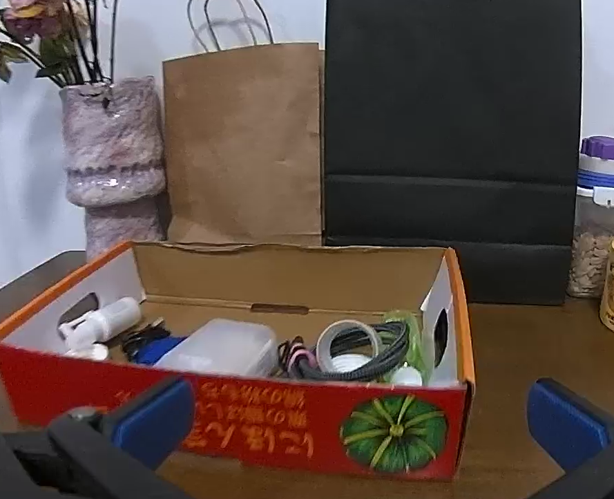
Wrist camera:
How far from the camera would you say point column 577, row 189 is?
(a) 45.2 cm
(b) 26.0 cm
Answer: a
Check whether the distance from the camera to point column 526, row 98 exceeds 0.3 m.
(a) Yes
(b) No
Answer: a
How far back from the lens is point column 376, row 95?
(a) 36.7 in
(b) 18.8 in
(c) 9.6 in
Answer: b
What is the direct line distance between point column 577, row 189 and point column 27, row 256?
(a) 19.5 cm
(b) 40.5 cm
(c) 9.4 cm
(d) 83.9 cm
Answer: d
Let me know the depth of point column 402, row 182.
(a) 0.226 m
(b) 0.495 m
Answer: b
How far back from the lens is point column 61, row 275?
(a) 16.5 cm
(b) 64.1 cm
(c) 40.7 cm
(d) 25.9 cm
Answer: b
